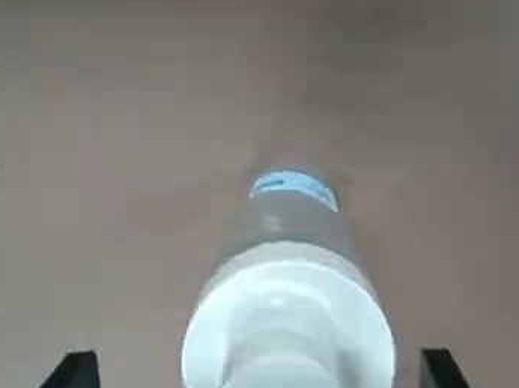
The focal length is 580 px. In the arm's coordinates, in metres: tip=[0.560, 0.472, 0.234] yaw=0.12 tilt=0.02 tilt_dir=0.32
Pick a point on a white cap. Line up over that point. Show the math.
White cap: at (288, 355)
Where the gripper would land: (264, 358)
Gap right in the image ≈ 0.006 m
Gap up in the image ≈ 0.016 m
Image right, in the arm's axes = (cos(yaw), sin(yaw)) = (cos(0.12), sin(0.12)) = (0.993, 0.120)
Image up, in the arm's axes = (-sin(yaw), cos(yaw)) = (-0.120, 0.993)
Move = gap right · image right + gap up · image up = 0.006 · (0.993, 0.120) + 0.016 · (-0.120, 0.993) = (0.004, 0.017) m
New position = tip + move = (0.560, 0.472) + (0.004, 0.017) = (0.564, 0.489) m
Distance to move = √(0.004² + 0.017²) = 0.017 m
Lined up before the move (within 0.02 m)? 0.017 < 0.02, so yes
